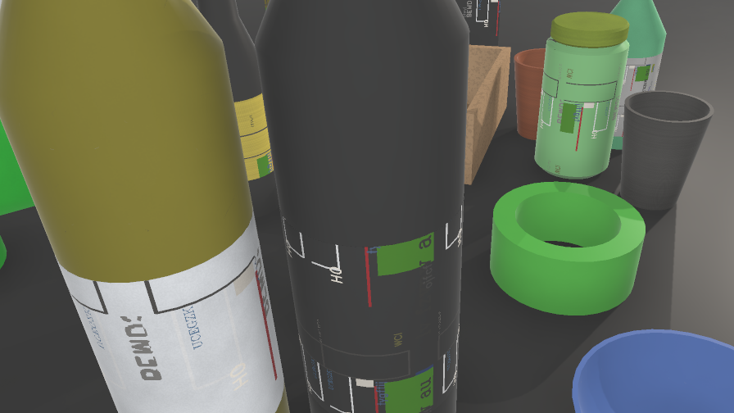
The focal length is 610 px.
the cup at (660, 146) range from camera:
50.5 cm
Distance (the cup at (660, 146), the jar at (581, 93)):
8.3 cm
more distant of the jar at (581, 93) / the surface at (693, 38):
the surface at (693, 38)
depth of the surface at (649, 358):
37.6 cm
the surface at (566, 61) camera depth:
53.9 cm
